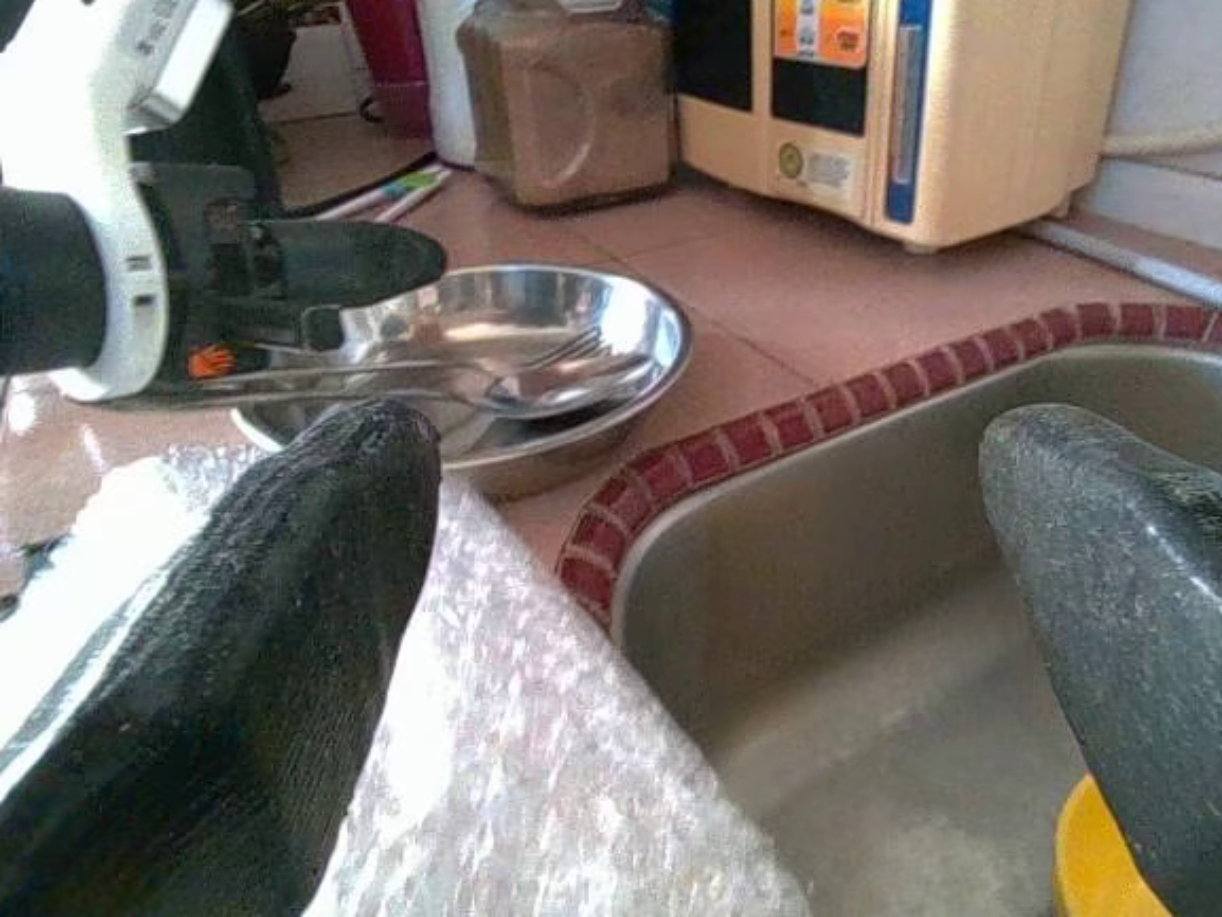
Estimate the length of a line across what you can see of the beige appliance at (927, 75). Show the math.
Real span ≈ 24.0 cm
Edges: (678, 75), (1115, 75)
Span in pixels = 1115 - 678 = 437 px
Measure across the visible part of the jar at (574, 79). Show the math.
Real span ≈ 12.3 cm
Edges: (471, 85), (668, 75)
Span in pixels = √((668 - 471)² + (85 - 75)²) = 197 px
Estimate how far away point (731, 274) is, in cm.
43.2
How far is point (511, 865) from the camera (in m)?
0.134
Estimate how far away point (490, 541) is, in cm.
20.9
